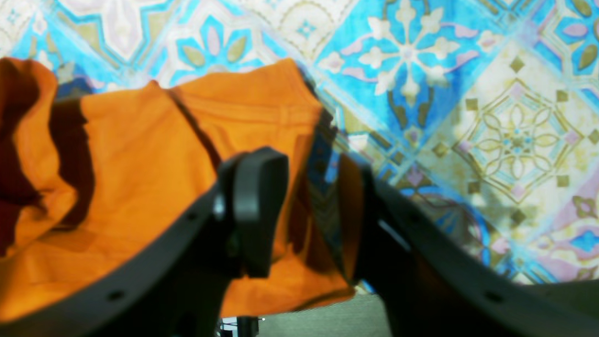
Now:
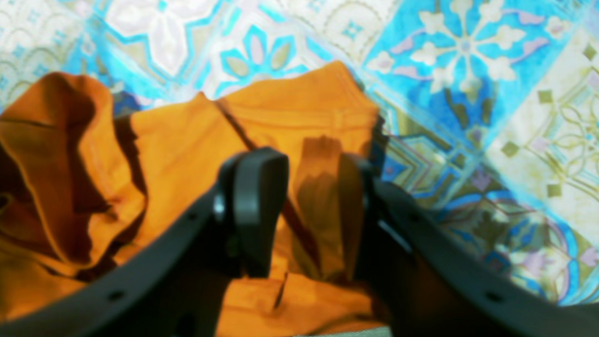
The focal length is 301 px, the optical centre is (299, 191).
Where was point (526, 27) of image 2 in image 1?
[460, 40]
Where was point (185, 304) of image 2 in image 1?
on the gripper
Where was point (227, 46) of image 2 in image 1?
[183, 34]
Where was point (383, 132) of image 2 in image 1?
[331, 128]
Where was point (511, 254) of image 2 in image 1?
hidden
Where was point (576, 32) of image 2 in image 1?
[506, 46]
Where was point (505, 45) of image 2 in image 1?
[441, 55]
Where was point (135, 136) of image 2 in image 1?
[85, 120]
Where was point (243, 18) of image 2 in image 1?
[201, 8]
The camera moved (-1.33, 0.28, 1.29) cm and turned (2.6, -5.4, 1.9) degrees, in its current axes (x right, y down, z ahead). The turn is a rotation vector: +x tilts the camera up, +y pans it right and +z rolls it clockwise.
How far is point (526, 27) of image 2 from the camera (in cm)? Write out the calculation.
In image 1: (460, 40)
Lens distortion: small
With the camera's turn undone = (460, 40) rotated by (-2.6, 5.4, -1.9) degrees = (489, 43)
Shift in x = 489 - 526 = -37 px
Pixels from centre = 489 - 299 = 190 px
Depth = (focal length * move right - pixels from centre * move ahead) / shift = (301 * (-1.33) - 190 * 1.29) / (-37) = (-400.33 - 245.1) / (-37) = -645.43 / (-37) = 17.4 cm
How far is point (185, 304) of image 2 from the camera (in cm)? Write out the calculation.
In image 1: it moves with the camera, so can't triangulate
Depth ≈ 7.3 cm
